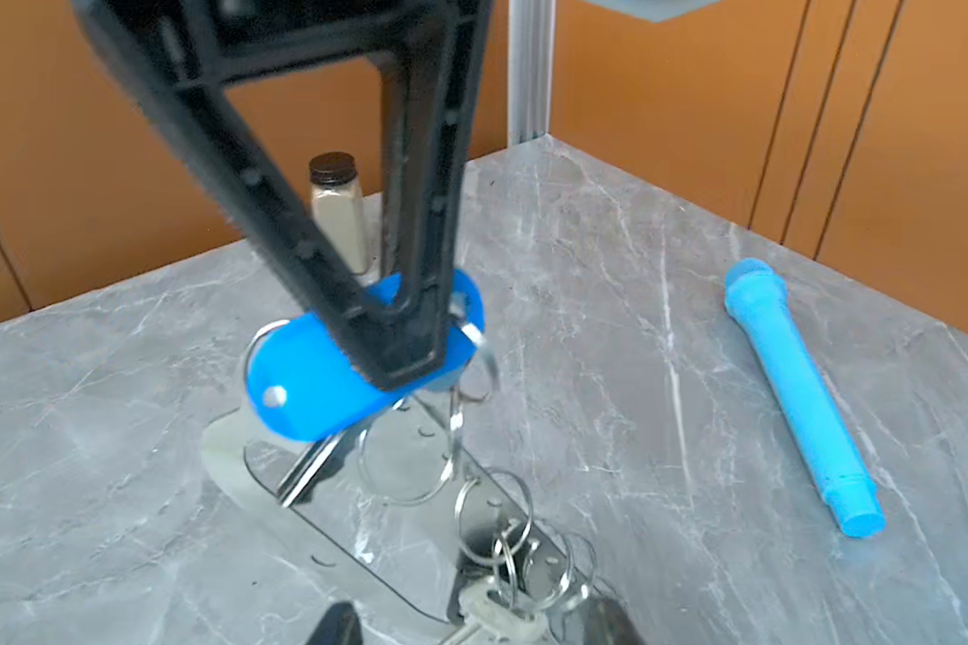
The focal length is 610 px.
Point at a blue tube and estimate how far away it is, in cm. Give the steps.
Position in the image: (801, 394)
Opposite edges: (739, 262), (875, 534)
Span in the image = √((875 - 739)² + (534 - 262)²) = 304 px
True span ≈ 22.0 cm
Depth = focal length × true span / span in the image = 610 × 22.0 / 304 = 44.1 cm
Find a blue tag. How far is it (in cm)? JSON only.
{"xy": [319, 376], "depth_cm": 11.7}
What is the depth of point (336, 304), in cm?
11.2
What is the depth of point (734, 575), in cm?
35.6
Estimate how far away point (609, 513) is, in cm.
38.9
